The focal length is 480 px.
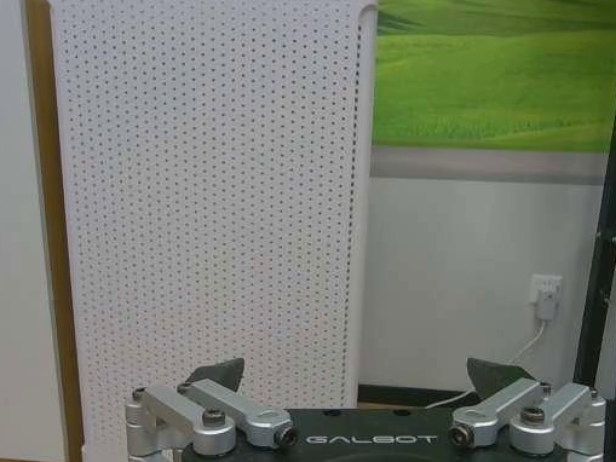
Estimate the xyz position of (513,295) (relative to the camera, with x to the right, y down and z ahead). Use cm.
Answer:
(59.1, 18.6, 132.8)

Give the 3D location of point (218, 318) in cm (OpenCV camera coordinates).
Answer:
(-16.5, 16.4, 88.8)

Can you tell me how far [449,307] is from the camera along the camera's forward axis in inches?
53.57

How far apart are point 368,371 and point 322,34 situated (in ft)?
3.26

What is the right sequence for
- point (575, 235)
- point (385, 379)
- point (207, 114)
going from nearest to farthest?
point (207, 114), point (575, 235), point (385, 379)

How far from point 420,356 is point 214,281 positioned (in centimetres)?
78.0

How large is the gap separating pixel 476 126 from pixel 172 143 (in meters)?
0.81

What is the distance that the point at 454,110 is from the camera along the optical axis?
1270mm

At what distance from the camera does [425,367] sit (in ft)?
4.59

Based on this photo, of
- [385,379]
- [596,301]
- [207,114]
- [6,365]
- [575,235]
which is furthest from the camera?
[385,379]

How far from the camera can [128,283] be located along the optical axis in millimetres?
899

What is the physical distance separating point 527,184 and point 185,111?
3.015 ft

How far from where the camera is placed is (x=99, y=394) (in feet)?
3.11

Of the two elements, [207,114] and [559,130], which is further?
[559,130]

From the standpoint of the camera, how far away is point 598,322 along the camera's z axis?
116.5 centimetres

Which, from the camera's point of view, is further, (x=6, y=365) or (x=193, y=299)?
(x=6, y=365)

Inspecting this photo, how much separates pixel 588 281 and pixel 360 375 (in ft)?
2.27

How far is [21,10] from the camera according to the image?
0.88 meters

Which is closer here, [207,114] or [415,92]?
[207,114]

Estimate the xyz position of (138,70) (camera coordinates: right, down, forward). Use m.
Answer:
(-0.284, -0.269, 0.833)

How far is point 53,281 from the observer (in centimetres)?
95.9

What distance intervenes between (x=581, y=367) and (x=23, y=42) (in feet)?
4.74

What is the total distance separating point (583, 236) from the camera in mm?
1276
